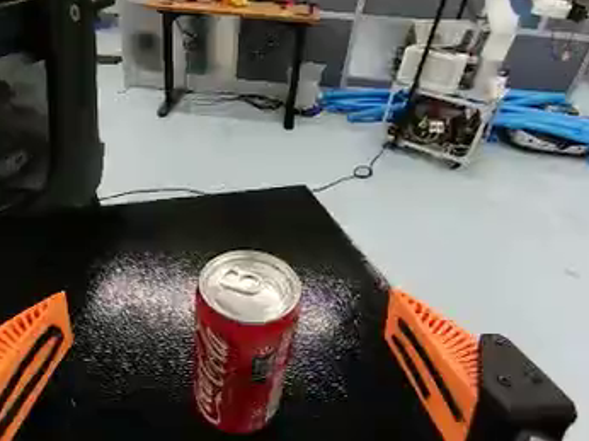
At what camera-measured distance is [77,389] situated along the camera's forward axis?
0.256 m

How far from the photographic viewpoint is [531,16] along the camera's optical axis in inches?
123.94

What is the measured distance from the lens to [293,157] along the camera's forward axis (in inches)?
99.19

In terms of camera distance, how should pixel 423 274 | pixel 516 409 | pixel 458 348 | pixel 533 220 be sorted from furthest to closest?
1. pixel 533 220
2. pixel 423 274
3. pixel 458 348
4. pixel 516 409

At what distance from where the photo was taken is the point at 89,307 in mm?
313

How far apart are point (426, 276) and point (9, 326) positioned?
177.4cm

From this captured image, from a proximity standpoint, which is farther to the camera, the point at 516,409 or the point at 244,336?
the point at 244,336

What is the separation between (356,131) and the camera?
3.015m

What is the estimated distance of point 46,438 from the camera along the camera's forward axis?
22.7cm

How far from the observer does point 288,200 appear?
19.46 inches

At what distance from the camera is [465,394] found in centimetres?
13.2

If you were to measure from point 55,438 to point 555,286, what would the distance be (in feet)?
6.630

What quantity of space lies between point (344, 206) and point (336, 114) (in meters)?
1.379

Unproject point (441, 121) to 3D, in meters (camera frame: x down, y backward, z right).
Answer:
(-0.591, -2.605, 0.862)

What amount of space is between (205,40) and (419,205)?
1993mm

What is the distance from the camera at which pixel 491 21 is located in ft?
7.755

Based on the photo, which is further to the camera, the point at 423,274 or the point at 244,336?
the point at 423,274

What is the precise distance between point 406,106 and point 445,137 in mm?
301

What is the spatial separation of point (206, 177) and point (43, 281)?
1.887 m

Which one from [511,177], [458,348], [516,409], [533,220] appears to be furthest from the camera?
[511,177]

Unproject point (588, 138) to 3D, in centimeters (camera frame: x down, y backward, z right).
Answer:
(-54.2, -301.6, 191.3)

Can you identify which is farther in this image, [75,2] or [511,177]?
[511,177]

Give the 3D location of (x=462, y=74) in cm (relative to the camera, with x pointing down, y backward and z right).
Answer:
(-83.4, -249.2, 93.7)
